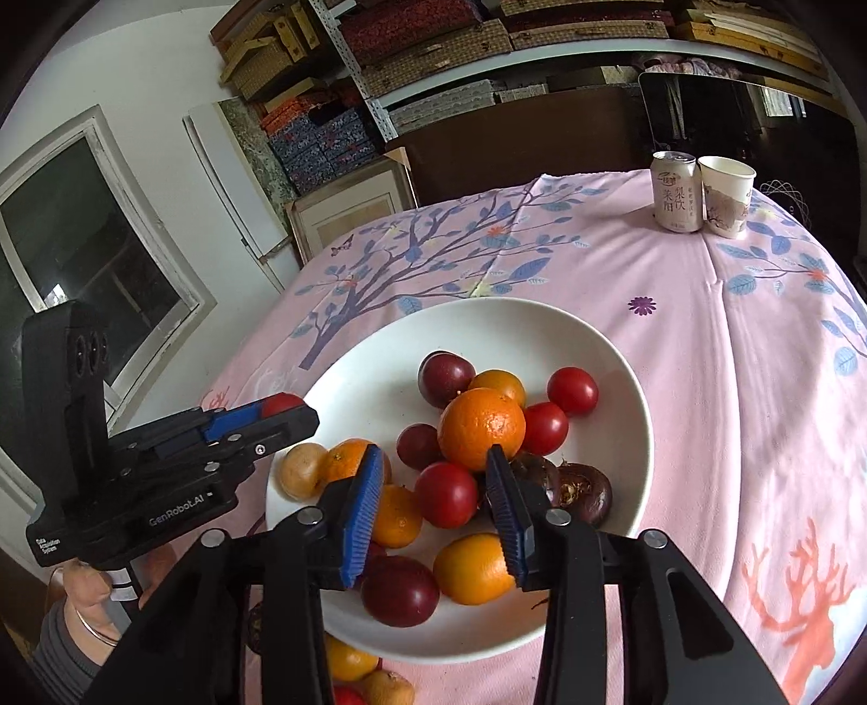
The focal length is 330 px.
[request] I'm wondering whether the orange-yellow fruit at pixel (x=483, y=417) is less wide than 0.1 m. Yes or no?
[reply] yes
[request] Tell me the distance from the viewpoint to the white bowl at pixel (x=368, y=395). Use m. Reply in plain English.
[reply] From the viewpoint of this photo, the white bowl at pixel (x=368, y=395) is 0.280 m away.
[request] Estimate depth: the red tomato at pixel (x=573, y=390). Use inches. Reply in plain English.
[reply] In camera coordinates, the red tomato at pixel (x=573, y=390) has a depth of 7.1 in.
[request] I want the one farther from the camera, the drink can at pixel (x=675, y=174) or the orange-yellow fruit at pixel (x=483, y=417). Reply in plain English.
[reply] Seen from the camera, of the drink can at pixel (x=675, y=174) and the orange-yellow fruit at pixel (x=483, y=417) the further one is the drink can.
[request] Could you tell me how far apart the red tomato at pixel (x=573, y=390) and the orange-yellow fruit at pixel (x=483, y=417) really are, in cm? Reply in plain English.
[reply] The vector from the red tomato at pixel (x=573, y=390) to the orange-yellow fruit at pixel (x=483, y=417) has a length of 6.4 cm.
